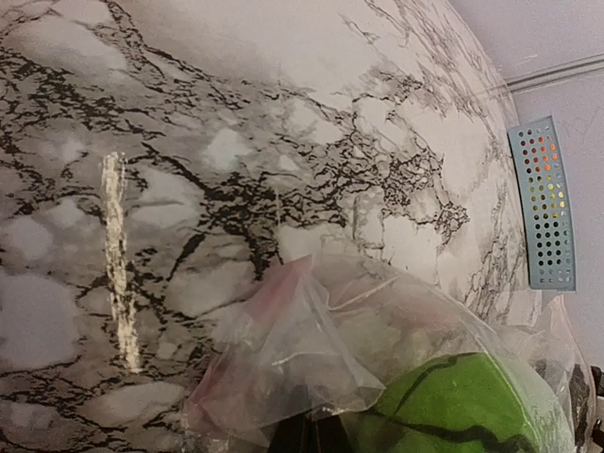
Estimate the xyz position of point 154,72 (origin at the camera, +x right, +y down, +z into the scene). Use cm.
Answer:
(-4.3, -4.5, 7.4)

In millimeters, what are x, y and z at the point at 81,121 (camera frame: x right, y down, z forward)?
(-55, -27, 60)

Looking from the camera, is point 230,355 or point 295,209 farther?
point 295,209

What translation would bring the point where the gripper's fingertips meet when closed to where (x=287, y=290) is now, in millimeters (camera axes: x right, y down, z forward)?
(-7, -35, 5)

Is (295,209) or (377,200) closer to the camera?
(295,209)

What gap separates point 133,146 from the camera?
70 mm

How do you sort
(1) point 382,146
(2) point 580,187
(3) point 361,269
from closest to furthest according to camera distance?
1. (3) point 361,269
2. (1) point 382,146
3. (2) point 580,187

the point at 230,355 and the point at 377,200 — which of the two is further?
the point at 377,200

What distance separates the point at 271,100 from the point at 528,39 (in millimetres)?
652

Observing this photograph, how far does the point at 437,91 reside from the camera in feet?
0.710

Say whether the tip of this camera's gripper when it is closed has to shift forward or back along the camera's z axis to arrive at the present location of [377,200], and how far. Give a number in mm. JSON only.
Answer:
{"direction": "forward", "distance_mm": 45}

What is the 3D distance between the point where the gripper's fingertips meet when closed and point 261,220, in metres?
0.059

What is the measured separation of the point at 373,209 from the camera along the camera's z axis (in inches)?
5.29

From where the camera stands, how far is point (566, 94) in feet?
1.790

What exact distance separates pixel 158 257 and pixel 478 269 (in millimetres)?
235

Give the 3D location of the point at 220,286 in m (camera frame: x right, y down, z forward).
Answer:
(-0.024, 0.014, 0.083)

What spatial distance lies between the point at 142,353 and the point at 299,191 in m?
0.070

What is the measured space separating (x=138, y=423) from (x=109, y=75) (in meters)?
0.089

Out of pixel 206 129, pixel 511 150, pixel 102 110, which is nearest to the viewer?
pixel 102 110

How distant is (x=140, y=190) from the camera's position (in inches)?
2.77

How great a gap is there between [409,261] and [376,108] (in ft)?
0.256

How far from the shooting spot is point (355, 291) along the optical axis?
121 millimetres

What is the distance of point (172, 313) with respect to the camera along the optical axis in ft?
0.238

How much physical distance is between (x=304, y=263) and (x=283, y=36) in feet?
0.290

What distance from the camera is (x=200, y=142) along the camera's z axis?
8.3 centimetres

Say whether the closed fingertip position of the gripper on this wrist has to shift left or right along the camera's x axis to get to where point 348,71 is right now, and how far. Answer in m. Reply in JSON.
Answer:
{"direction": "right", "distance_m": 0.018}

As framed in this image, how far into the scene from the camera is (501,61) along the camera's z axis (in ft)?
1.762
